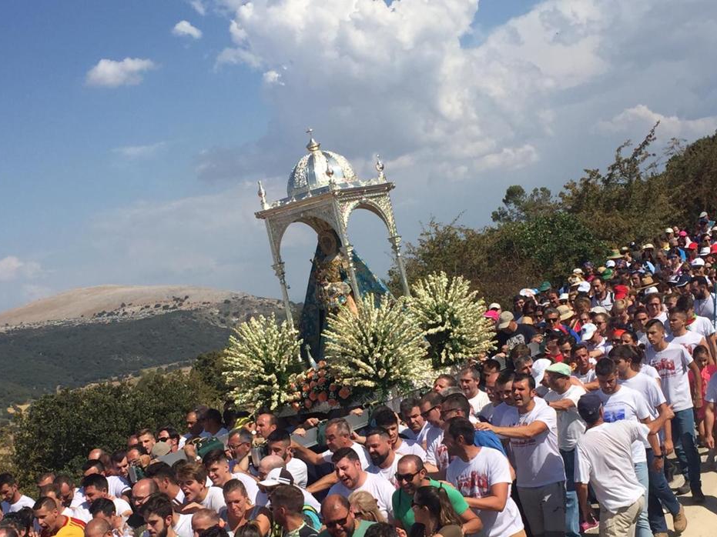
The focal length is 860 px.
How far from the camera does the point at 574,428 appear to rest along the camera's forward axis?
7.69 metres

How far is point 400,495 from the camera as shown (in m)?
5.75

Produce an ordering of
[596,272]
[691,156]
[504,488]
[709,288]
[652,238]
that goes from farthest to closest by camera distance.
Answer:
[691,156] > [652,238] > [596,272] > [709,288] > [504,488]

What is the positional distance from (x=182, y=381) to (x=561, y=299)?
88.0 ft

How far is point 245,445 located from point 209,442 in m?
1.69

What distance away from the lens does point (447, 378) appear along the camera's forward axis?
326 inches

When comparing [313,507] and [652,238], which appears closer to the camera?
[313,507]

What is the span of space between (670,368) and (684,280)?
18.0 feet

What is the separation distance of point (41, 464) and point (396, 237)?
21.2 meters

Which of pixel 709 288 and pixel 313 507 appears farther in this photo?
pixel 709 288

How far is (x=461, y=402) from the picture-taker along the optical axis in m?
6.74

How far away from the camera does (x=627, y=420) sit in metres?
7.02

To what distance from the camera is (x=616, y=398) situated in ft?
24.2

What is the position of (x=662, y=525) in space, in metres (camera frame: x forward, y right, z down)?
(7.69, 2.69, 2.27)

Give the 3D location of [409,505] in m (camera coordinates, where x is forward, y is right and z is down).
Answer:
(5.70, 0.34, 1.57)

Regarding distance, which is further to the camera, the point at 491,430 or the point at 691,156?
the point at 691,156

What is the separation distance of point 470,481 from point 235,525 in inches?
69.0

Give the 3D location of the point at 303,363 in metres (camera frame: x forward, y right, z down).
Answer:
(11.34, -0.72, 1.26)

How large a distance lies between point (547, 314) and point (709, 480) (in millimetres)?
2905

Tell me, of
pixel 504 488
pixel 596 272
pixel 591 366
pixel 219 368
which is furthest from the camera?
pixel 219 368

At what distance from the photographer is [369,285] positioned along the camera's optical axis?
536 inches

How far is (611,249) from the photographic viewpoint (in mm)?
24724

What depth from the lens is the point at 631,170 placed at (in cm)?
2931
